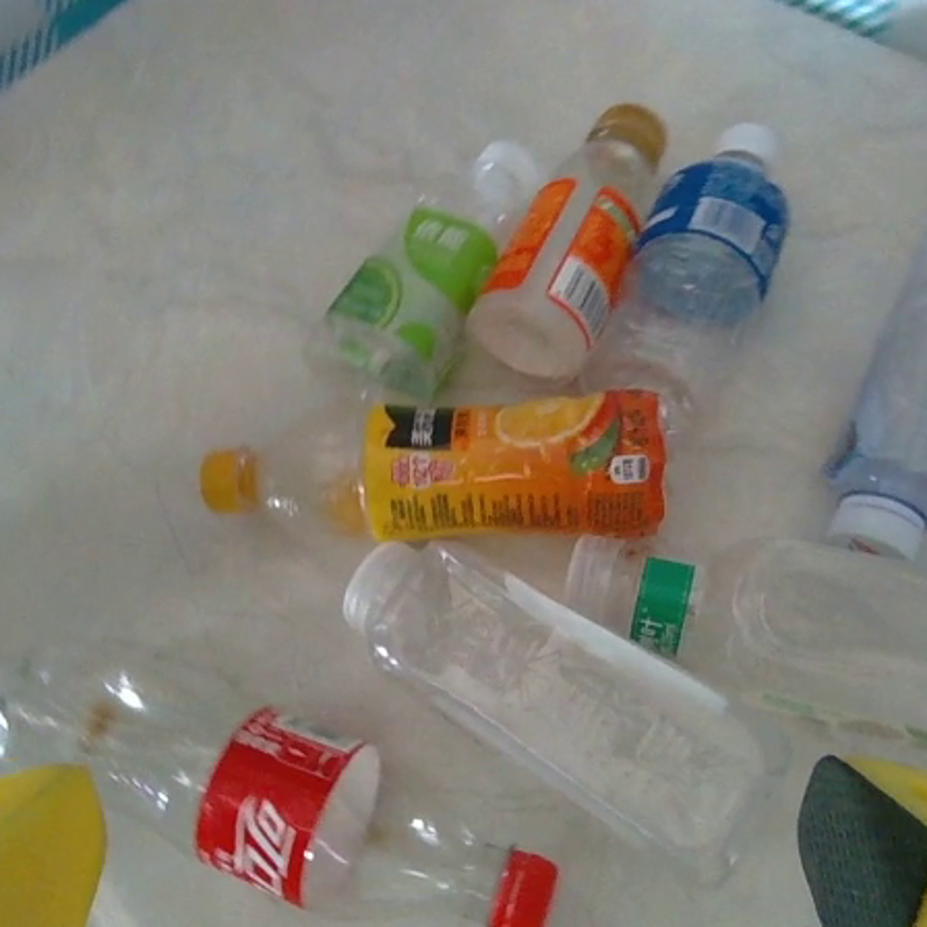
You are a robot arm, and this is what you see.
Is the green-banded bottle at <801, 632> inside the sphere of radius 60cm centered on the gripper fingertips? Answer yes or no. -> yes
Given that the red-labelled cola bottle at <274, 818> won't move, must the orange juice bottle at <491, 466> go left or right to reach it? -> left
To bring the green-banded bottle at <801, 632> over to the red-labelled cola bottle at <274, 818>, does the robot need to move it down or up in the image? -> down
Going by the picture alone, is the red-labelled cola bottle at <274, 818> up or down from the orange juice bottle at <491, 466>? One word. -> down
